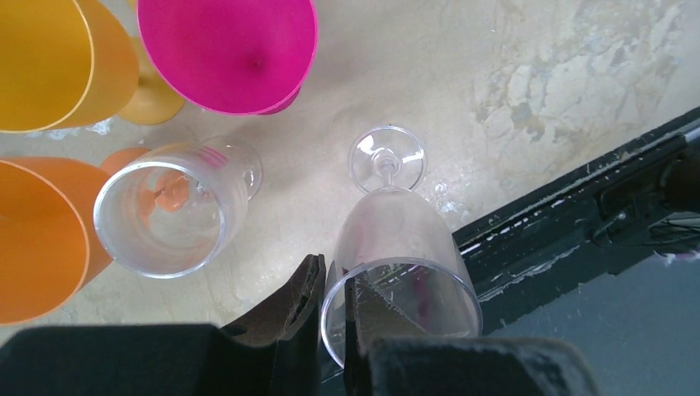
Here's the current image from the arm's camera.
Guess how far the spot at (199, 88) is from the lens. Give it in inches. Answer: 7.5 inches
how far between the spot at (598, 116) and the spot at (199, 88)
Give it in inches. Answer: 16.2 inches
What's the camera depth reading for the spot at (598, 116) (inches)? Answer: 15.5 inches
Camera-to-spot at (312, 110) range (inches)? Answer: 13.4 inches
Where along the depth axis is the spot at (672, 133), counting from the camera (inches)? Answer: 16.3 inches
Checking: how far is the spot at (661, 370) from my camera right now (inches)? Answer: 18.6 inches
